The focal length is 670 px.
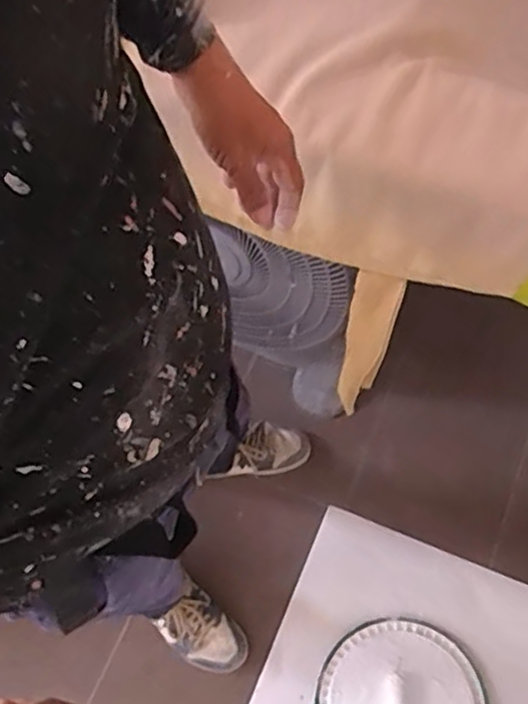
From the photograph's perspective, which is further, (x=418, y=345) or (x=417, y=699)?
(x=418, y=345)

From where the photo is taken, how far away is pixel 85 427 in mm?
290

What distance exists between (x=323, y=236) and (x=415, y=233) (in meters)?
0.103

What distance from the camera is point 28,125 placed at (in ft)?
0.687

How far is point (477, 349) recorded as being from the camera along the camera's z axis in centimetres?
139.6

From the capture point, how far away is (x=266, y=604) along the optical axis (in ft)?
4.400

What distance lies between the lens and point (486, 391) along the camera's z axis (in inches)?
55.27

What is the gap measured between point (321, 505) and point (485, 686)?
462mm

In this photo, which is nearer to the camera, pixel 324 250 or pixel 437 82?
pixel 437 82

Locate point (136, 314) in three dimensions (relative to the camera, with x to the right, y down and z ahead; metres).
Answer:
(-0.054, -0.015, 0.288)

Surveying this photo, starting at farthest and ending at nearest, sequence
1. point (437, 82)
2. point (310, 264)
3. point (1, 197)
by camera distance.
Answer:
point (310, 264) → point (437, 82) → point (1, 197)

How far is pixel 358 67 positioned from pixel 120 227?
1.561ft

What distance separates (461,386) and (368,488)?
294mm

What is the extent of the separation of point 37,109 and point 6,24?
2.4cm

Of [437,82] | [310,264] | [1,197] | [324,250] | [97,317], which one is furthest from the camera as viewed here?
[310,264]

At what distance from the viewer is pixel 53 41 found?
0.208 m

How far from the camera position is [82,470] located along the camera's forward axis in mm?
308

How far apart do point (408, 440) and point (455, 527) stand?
20.5 centimetres

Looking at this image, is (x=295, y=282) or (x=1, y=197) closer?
(x=1, y=197)

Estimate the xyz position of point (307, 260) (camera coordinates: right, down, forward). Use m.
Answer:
(0.074, -0.153, 1.155)

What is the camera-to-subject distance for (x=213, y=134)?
50.7 centimetres

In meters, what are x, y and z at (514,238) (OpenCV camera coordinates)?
(0.228, -0.102, 0.617)

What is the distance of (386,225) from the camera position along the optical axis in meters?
0.661
